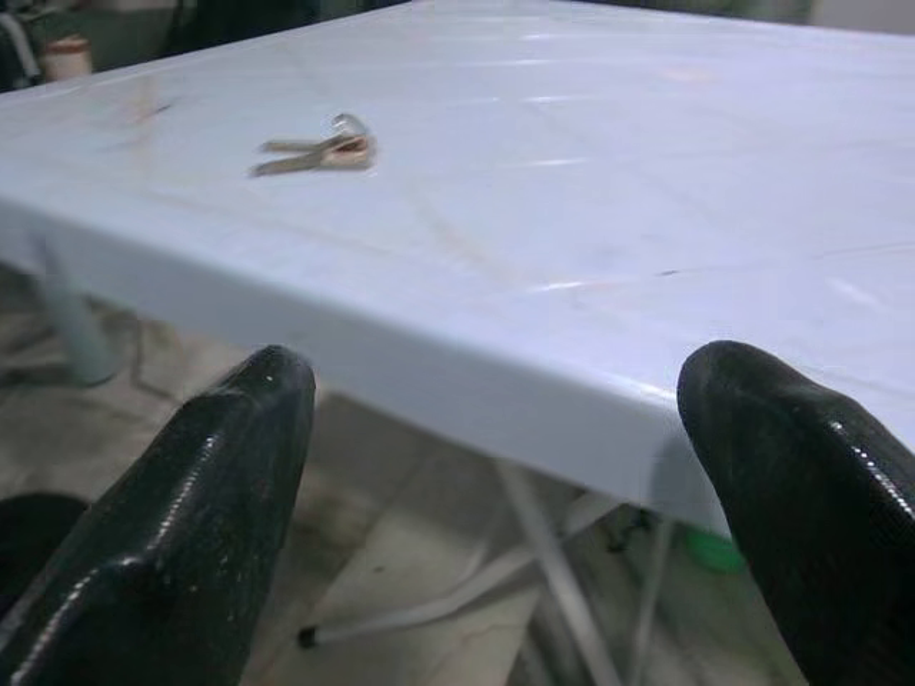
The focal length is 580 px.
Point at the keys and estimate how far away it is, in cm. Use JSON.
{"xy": [318, 149], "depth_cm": 27.9}
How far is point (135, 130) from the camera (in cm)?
29.9
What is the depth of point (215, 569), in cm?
6.2
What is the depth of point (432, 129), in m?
0.313
